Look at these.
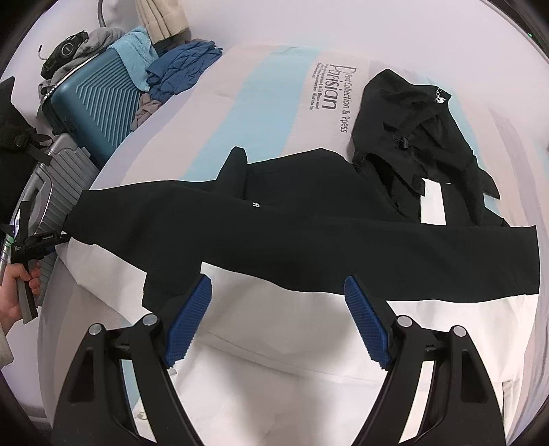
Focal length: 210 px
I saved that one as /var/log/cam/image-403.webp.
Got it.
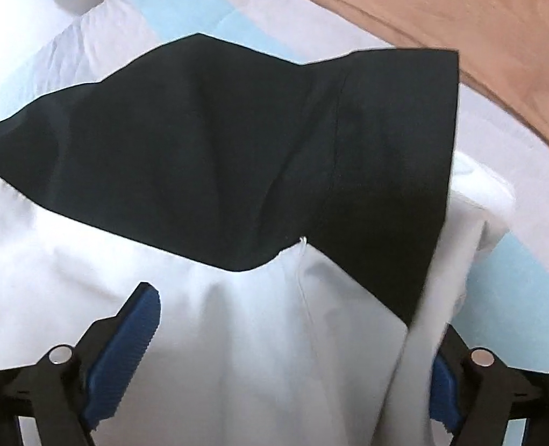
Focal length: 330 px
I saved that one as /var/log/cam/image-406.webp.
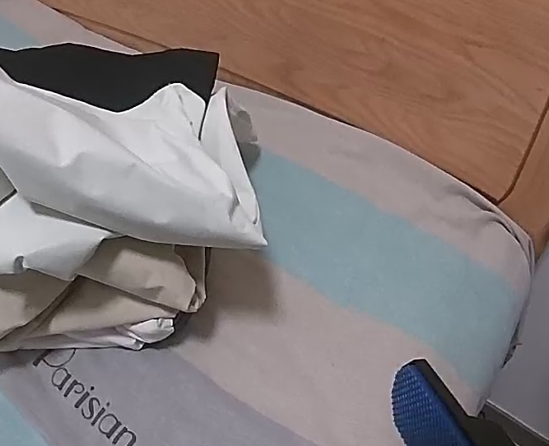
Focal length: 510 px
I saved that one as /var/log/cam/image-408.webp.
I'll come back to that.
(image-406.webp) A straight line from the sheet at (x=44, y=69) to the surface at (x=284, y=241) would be 75.9 cm long.
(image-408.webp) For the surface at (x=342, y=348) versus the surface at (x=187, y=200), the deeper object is the surface at (x=342, y=348).
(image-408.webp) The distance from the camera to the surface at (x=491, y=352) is 50.5 cm.
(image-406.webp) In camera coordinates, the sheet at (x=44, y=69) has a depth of 56.4 cm.
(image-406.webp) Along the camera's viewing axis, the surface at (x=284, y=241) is 14.5 cm out.
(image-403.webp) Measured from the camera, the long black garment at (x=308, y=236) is 22.3 cm away.
